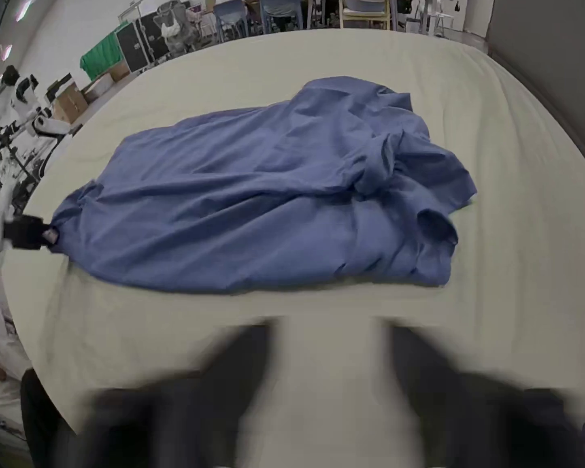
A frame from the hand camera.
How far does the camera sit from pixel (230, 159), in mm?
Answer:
319 millimetres
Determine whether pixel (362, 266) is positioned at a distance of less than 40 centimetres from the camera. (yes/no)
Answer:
yes
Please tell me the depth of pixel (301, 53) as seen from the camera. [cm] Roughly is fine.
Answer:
57 centimetres
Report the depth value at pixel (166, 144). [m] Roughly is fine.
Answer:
0.40 metres
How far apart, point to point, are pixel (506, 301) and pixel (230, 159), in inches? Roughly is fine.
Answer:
15 inches
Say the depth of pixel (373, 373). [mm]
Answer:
156 millimetres
